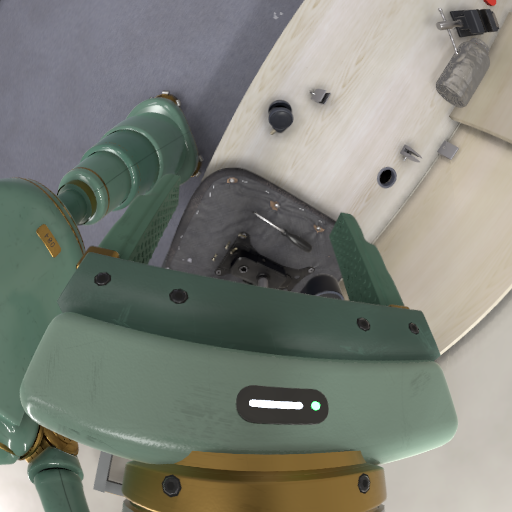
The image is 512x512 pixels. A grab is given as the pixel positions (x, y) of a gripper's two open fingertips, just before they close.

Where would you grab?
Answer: [[407, 161], [413, 145]]

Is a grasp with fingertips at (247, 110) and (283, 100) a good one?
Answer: No

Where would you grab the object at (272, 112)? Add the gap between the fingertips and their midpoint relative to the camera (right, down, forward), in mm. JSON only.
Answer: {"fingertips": [[270, 130], [290, 107]], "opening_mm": 78, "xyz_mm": [60, -335, 562]}

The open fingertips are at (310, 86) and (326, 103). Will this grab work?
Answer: Yes

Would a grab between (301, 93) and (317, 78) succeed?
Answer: No

